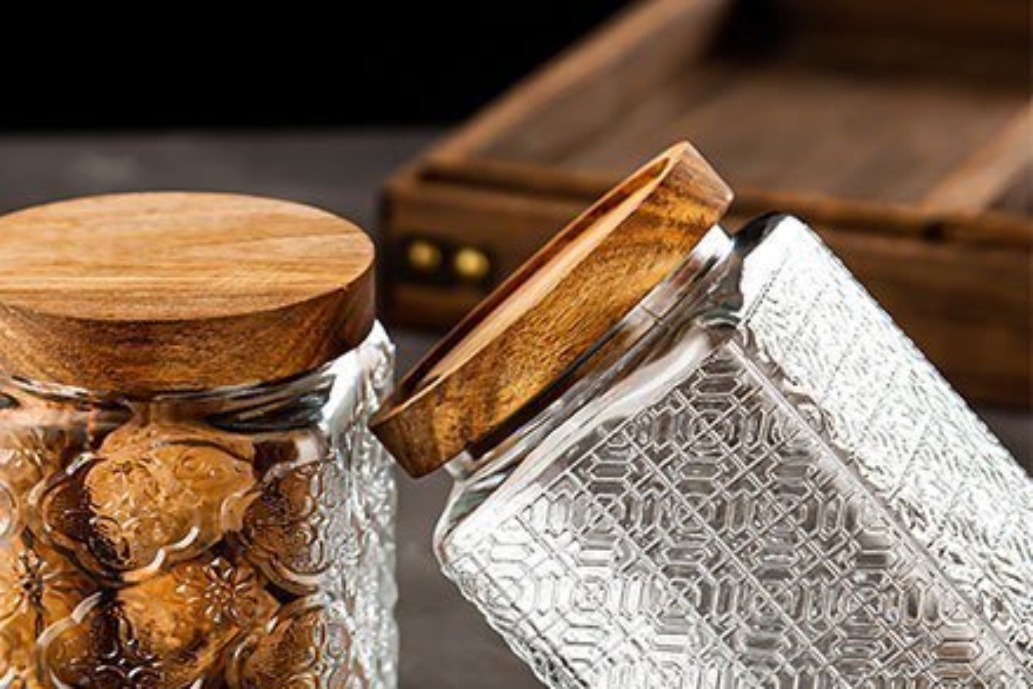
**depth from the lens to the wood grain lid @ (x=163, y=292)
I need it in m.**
I'd say 0.609 meters.

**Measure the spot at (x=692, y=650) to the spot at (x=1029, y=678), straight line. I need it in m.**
About 0.074 meters, straight-line.

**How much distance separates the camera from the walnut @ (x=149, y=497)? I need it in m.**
I'd say 0.619 meters.

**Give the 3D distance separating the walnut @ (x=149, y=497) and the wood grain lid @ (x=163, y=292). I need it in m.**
Looks like 0.044 meters.

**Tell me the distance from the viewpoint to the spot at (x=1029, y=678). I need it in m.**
Looks like 0.630 meters.

